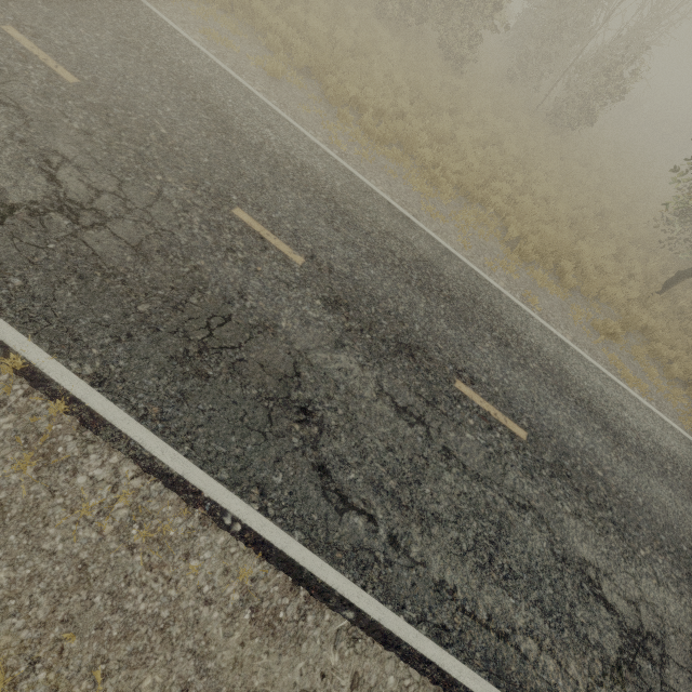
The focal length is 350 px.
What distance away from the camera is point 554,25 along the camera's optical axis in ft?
53.1

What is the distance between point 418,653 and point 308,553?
1764mm

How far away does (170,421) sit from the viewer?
13.7 ft

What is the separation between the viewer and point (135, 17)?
7.71 meters

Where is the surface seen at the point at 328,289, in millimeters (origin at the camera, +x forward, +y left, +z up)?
(6062, 313, 995)

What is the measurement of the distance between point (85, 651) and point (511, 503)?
5532mm

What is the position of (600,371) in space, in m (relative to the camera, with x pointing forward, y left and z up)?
(8.59, -6.32, -0.63)

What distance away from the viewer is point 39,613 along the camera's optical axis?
3152 millimetres

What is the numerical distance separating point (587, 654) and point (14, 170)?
10484mm

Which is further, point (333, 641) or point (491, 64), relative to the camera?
point (491, 64)

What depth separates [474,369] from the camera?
6.60m

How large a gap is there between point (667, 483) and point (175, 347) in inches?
391

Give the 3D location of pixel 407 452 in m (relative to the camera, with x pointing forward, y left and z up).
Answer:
(5.18, -0.92, -1.60)

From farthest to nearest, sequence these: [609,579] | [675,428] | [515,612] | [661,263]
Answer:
[661,263] → [675,428] → [609,579] → [515,612]

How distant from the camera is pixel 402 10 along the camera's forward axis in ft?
48.8

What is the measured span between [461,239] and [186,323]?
7299mm

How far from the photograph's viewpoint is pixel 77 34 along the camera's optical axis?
21.6 feet

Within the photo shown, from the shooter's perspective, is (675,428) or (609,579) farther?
(675,428)

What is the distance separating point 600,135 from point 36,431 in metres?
28.7

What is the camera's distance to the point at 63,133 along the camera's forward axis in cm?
539

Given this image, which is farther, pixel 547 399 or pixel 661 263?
pixel 661 263

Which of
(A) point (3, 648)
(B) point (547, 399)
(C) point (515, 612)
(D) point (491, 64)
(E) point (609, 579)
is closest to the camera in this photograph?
(A) point (3, 648)

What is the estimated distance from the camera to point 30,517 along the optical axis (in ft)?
11.2
